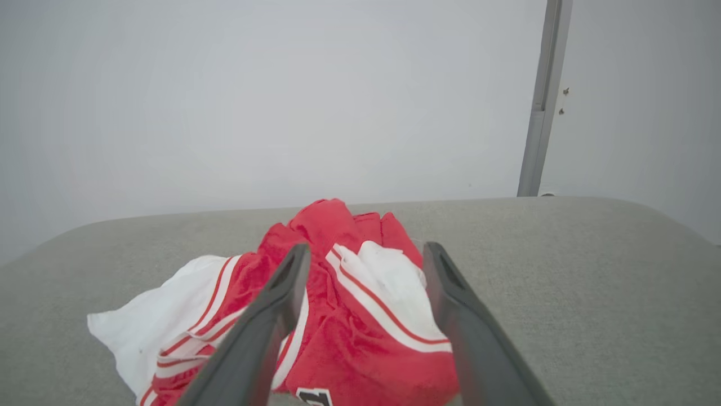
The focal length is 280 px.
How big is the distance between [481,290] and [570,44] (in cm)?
51.0

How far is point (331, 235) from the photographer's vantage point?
31.6 cm

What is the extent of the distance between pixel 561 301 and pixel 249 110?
0.57 meters

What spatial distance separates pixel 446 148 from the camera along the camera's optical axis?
0.56m

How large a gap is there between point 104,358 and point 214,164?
1.437 feet

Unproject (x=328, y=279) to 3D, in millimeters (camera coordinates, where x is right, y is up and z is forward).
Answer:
(-31, -79, 279)

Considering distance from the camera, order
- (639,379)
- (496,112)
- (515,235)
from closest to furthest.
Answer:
(639,379) < (515,235) < (496,112)

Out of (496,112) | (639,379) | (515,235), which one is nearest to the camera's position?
(639,379)

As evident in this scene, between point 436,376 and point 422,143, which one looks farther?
point 422,143

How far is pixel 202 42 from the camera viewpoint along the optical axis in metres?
0.49

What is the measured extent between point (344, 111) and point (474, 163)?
28.7cm

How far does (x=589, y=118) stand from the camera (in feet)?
1.78

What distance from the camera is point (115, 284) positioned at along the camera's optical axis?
1.113 feet

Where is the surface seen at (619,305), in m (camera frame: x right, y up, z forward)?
(0.228, -0.092, 0.232)

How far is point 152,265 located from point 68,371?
146 millimetres

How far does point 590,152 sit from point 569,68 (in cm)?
18.6

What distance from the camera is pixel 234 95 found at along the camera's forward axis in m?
0.54

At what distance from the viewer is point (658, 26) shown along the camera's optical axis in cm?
45.0

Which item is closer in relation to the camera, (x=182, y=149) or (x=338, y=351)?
(x=338, y=351)

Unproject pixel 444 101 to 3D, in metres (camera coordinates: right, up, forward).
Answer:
(0.162, 0.188, 0.524)

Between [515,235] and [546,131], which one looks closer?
[515,235]

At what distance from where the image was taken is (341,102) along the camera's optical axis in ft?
1.76

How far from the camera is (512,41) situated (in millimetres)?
464
